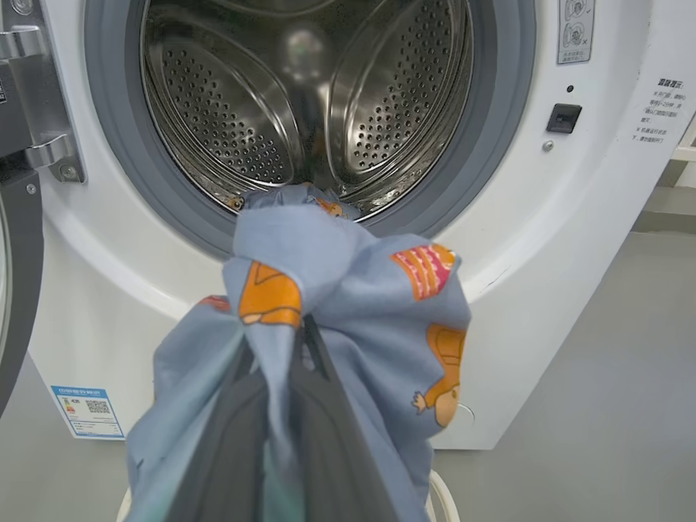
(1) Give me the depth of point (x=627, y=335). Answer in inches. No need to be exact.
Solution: The camera is 35 in from point (x=627, y=335).
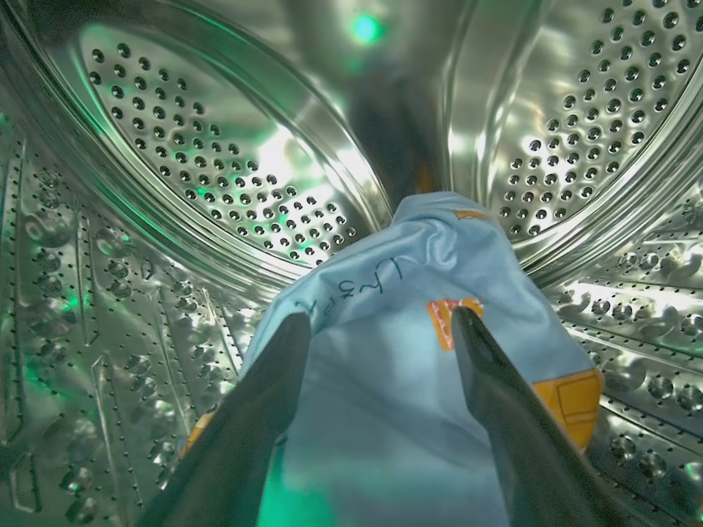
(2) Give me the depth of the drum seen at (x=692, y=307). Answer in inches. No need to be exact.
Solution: The camera is 8 in from the drum seen at (x=692, y=307).
